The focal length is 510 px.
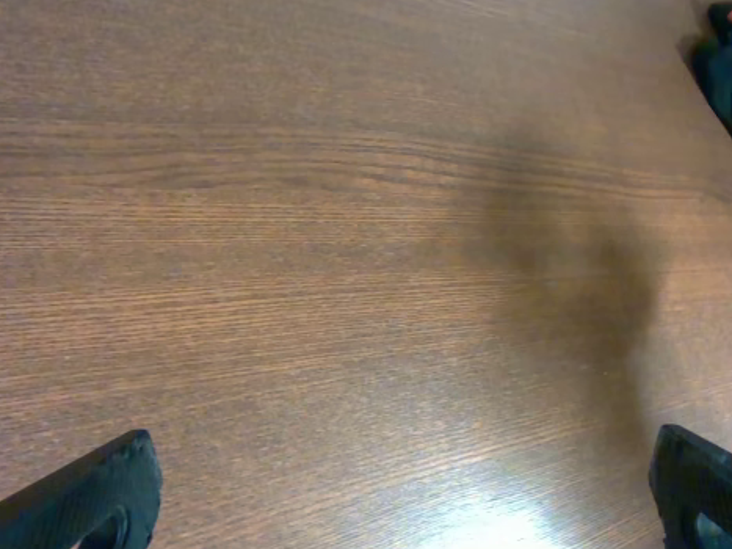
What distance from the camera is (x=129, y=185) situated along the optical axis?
0.259 meters

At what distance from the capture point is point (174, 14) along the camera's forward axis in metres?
0.304

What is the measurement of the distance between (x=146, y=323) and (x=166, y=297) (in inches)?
0.60

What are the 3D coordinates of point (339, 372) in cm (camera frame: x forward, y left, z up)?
(26.9, 1.3, -5.1)

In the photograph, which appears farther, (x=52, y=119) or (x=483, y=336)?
(x=483, y=336)

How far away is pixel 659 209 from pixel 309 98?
1.083ft

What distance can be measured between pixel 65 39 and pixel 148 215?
0.103m

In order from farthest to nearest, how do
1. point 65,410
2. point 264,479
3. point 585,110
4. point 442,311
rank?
point 585,110 > point 442,311 > point 264,479 > point 65,410

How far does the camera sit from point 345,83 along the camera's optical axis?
13.37 inches

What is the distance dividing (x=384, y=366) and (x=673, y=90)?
48.6 centimetres

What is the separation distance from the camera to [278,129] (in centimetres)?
30.6

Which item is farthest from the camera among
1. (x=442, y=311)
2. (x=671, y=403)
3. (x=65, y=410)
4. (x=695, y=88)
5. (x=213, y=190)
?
(x=695, y=88)

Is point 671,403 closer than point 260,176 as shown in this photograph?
No

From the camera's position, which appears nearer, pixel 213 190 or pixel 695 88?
pixel 213 190

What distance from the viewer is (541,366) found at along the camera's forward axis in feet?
1.070

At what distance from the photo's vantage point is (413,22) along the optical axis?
0.389m

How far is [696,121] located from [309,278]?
500 mm

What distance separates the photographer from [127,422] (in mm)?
224

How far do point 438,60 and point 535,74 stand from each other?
0.342 ft

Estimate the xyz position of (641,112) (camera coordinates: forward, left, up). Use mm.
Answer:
(490, -278, 164)

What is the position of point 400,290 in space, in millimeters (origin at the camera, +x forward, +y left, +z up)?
(301, -21, -10)

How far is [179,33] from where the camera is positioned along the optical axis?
0.986 ft

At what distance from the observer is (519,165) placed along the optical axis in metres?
0.384
